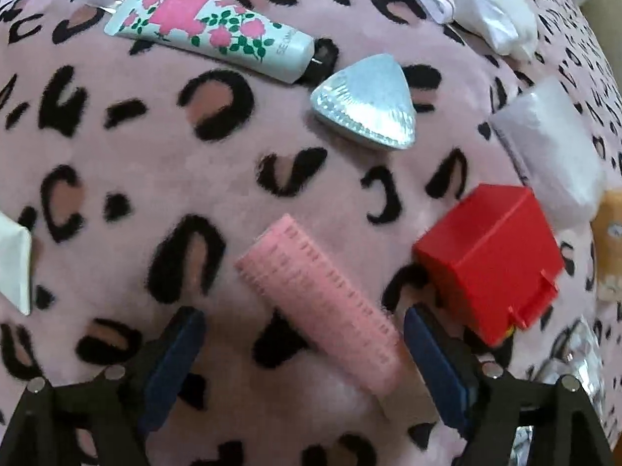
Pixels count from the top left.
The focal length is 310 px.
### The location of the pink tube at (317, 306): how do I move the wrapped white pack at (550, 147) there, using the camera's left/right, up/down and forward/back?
126 mm left; 70 mm down; 13 mm back.

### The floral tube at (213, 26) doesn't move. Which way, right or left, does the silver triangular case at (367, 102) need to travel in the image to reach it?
Left.

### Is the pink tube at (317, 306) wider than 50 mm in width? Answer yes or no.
No.

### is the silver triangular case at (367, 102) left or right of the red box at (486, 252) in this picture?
Left.

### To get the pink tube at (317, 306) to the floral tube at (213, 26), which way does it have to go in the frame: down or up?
Up.

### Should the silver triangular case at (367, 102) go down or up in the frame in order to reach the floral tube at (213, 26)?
Up.

